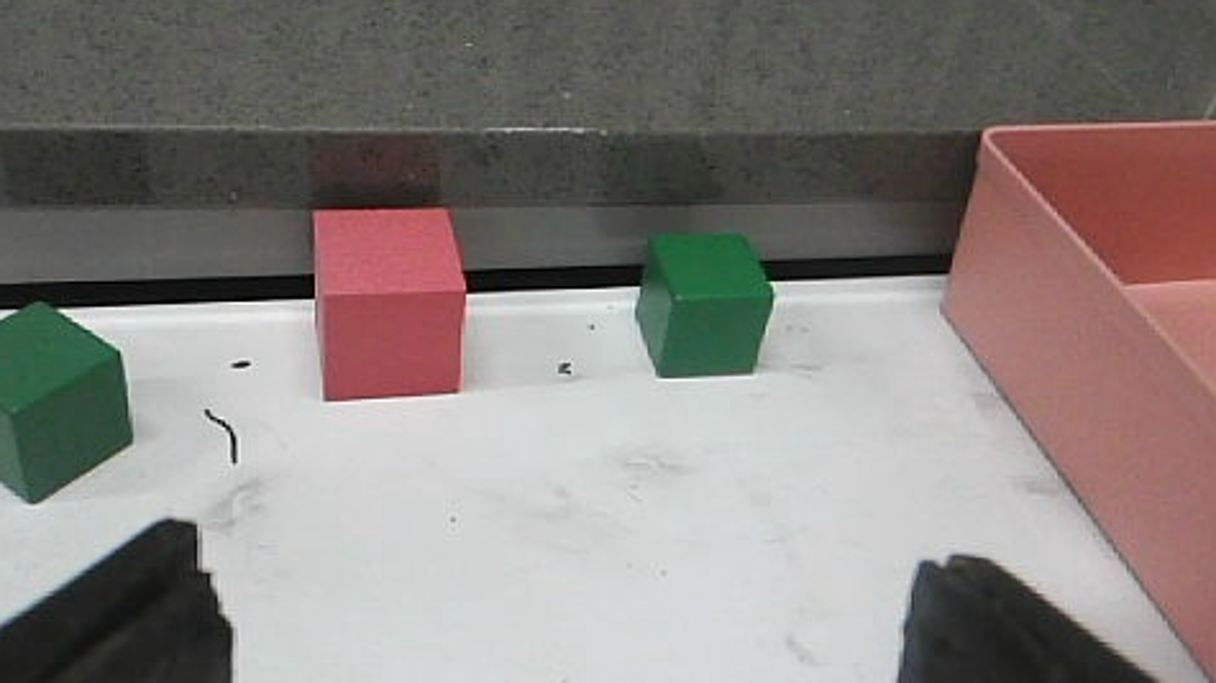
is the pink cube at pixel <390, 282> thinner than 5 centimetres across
No.

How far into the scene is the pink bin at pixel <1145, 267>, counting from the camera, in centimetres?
68.7 centimetres.

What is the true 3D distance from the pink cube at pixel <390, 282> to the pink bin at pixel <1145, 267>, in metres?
0.420 metres.

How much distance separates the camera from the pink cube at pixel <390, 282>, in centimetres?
52.2 centimetres.

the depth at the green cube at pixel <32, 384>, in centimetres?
46.7 centimetres.

